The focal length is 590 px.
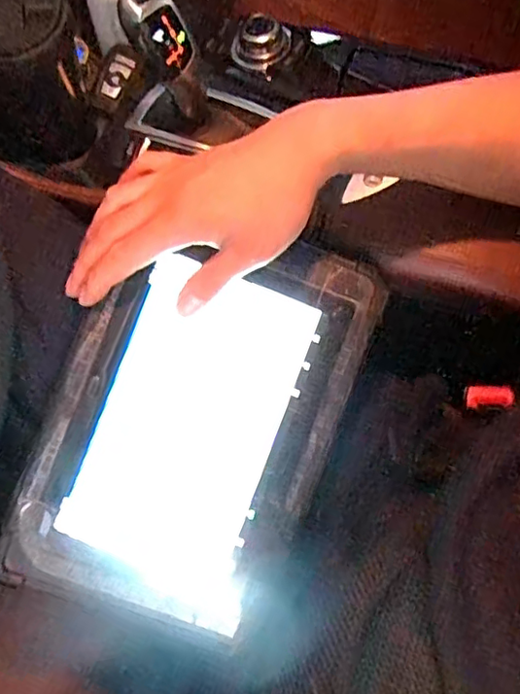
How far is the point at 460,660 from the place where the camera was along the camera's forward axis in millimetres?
293

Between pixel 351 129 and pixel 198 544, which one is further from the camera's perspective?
pixel 198 544

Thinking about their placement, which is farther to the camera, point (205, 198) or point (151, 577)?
point (151, 577)

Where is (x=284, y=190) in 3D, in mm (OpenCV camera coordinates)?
(15, -100, 388)

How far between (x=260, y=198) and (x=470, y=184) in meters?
0.155

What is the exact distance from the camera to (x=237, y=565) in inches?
16.94

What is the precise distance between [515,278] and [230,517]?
292 mm

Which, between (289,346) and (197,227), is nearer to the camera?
(197,227)

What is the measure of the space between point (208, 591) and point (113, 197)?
29.5 centimetres

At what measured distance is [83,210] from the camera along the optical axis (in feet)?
1.834

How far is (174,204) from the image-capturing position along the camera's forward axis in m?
0.387

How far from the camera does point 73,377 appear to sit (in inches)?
16.76

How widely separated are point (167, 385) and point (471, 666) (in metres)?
0.270

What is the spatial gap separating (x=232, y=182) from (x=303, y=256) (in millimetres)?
91

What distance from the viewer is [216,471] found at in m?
0.440

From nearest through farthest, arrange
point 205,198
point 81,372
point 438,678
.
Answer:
point 438,678 < point 205,198 < point 81,372

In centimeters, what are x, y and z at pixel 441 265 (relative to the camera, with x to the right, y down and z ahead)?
(14.8, -6.6, 48.8)

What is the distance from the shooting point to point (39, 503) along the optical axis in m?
0.416

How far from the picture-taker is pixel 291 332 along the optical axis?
17.76 inches

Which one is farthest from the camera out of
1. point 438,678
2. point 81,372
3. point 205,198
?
point 81,372

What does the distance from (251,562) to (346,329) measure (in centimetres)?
18.8

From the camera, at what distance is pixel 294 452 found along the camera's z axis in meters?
0.434

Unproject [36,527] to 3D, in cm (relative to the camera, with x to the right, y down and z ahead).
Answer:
(-16.1, 13.0, 41.3)
